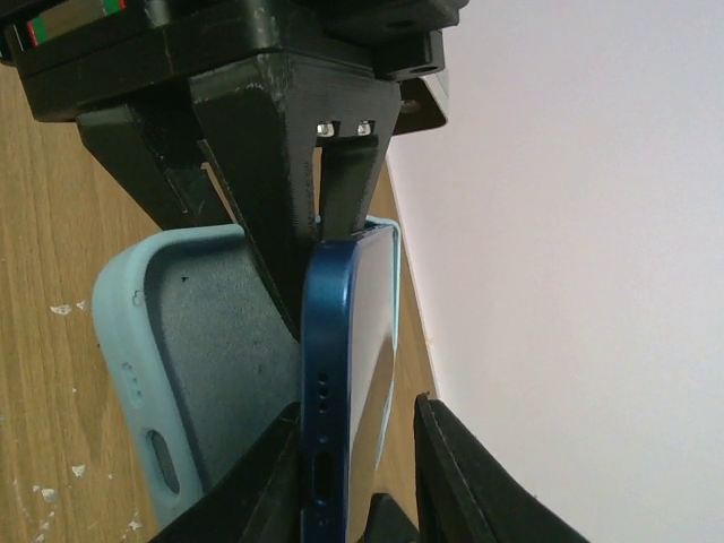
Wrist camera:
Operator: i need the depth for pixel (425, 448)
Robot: About 8.0 centimetres.
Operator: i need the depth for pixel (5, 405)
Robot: About 20.9 centimetres.
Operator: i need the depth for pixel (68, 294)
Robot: About 24.2 centimetres.
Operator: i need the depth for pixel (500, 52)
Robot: About 50.2 centimetres.
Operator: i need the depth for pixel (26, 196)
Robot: About 23.7 centimetres.
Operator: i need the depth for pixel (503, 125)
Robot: About 50.1 centimetres.
